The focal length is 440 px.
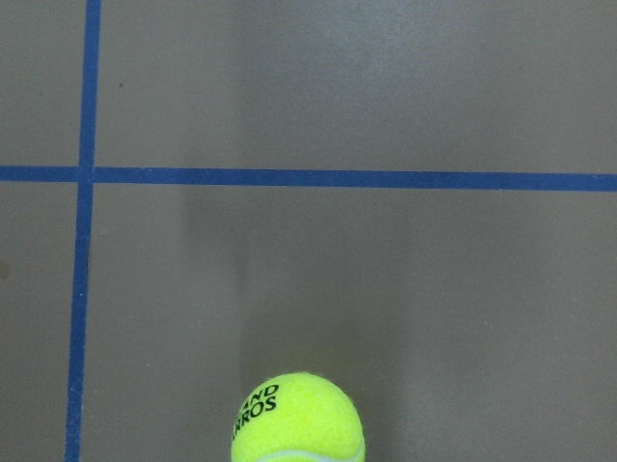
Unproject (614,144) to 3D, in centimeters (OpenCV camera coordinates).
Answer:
(18.2, -5.0, 26.3)

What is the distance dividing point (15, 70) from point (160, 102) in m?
0.10

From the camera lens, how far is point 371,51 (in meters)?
0.27

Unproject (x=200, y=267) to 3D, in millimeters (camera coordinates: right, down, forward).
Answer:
(-68, 24, 280)

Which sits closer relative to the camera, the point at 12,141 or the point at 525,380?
the point at 525,380

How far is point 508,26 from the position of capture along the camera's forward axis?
0.881 ft

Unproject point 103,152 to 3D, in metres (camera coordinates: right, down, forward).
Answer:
(-0.132, -0.049, 0.286)

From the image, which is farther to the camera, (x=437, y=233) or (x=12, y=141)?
(x=12, y=141)

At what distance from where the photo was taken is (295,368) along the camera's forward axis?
274mm

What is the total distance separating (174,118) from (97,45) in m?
0.07

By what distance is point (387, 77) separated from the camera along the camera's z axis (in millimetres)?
273

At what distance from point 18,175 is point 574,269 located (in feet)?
1.16

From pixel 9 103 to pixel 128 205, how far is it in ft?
0.35

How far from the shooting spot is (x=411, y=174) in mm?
271

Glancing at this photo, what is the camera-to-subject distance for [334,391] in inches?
9.34

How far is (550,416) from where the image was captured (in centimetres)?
26.3

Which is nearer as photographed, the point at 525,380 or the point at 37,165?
the point at 525,380

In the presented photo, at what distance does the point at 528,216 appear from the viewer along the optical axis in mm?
266

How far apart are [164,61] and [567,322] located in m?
0.30

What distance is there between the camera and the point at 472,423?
0.874ft

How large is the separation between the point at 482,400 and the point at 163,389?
0.20 meters
